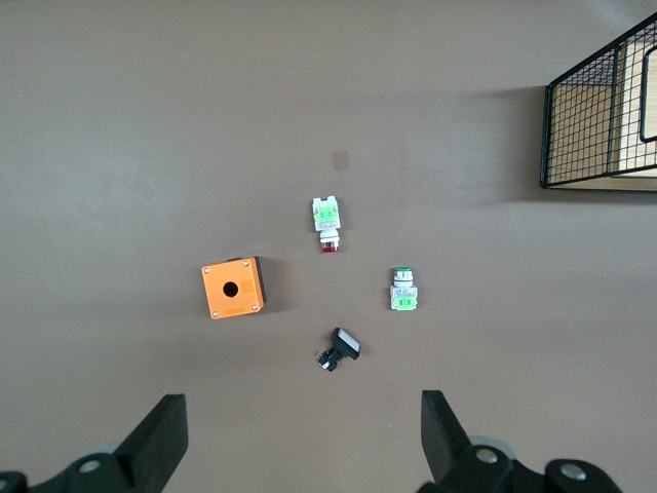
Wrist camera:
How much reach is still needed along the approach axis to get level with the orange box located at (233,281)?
397 mm.
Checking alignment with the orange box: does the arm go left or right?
Pretty sure it's left.
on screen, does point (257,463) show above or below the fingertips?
Point (257,463) appears below the fingertips in the photo.
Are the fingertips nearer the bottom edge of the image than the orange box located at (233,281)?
Yes.
